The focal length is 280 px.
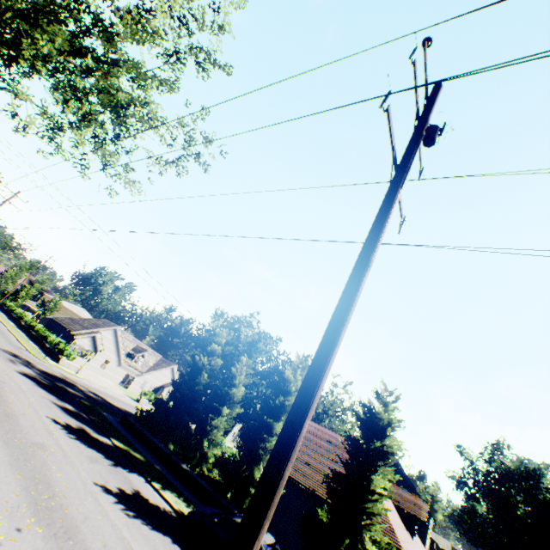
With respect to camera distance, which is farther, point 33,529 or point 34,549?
point 33,529

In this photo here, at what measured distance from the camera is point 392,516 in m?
18.3

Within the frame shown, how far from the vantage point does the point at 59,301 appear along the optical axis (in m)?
64.0

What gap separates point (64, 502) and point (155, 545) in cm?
344

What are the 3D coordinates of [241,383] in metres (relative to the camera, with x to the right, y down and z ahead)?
(-2.60, 8.55, 21.64)

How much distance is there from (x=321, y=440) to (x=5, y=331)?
3826 centimetres

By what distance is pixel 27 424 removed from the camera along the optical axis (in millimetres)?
12805

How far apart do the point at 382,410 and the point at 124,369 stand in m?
46.3

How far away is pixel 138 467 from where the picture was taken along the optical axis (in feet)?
50.3

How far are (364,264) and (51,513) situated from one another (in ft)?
37.8

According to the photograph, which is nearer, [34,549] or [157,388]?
[34,549]

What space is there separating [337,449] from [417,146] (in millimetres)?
23436

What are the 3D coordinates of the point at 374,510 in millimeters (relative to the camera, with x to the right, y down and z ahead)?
(4906, 11618, 13594)

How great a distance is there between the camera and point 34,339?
125 feet

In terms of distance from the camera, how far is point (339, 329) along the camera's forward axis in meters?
3.00

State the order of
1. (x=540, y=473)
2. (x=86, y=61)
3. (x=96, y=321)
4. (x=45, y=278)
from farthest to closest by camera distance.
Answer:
(x=45, y=278) → (x=540, y=473) → (x=96, y=321) → (x=86, y=61)

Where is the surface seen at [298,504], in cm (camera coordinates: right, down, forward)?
(150, 1462, 1748)

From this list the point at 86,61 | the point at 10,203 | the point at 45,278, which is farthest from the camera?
the point at 45,278

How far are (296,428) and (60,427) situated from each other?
59.5 feet

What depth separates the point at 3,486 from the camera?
8016 mm

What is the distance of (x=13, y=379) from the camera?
57.9 feet

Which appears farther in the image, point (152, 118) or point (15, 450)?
point (152, 118)

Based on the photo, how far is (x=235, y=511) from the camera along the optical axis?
1511 cm
